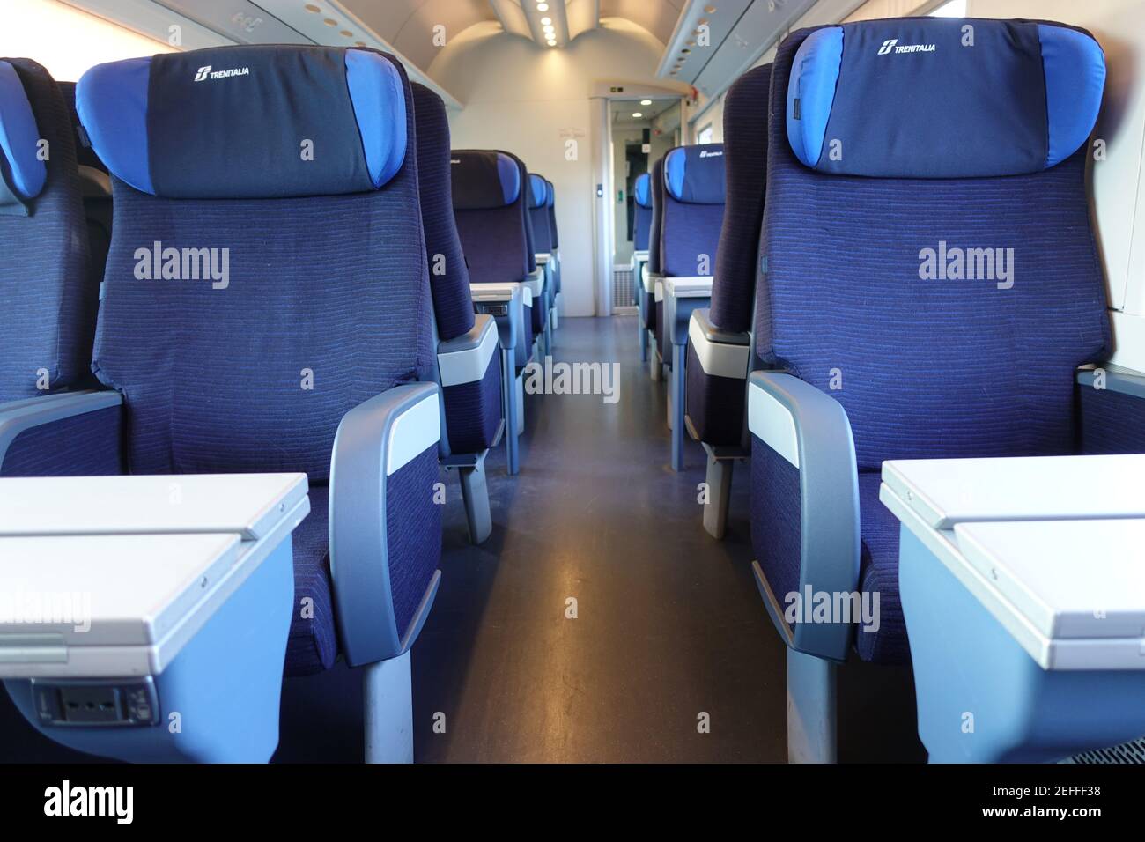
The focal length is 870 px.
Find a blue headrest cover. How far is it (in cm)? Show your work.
Position in the image: (247, 121)
Edge pixels: (80, 119), (405, 121)
Apparent span = sqrt((405 - 80)**2 + (121 - 119)**2) = 325 px
True span ~ 47.5 cm
Depth = focal length * true span / apparent span = 870 * 47.5 / 325 = 127.2 cm
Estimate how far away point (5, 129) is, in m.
1.277
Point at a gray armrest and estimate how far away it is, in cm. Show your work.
Position in the image: (819, 498)
Edge pixels: (796, 378), (837, 660)
Apparent span = sqrt((837 - 796)**2 + (660 - 378)**2) = 285 px
True span ~ 33.7 cm
Depth = focal length * true span / apparent span = 870 * 33.7 / 285 = 102.9 cm
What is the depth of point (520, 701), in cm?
139.3
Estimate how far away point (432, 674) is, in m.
1.463
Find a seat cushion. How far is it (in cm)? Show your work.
Position in the image: (881, 576)
Edge pixels: (871, 471), (888, 661)
Apparent span = sqrt((888 - 871)**2 + (661 - 471)**2) = 191 px
True span ~ 22.3 cm
Depth = focal length * true span / apparent span = 870 * 22.3 / 191 = 101.6 cm
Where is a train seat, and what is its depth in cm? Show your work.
Position in the image: (914, 299)
Edge pixels: (794, 751), (983, 24)
Apparent span = sqrt((983 - 794)**2 + (751 - 24)**2) = 751 px
True span ~ 112.0 cm
Depth = focal length * true span / apparent span = 870 * 112.0 / 751 = 129.7 cm
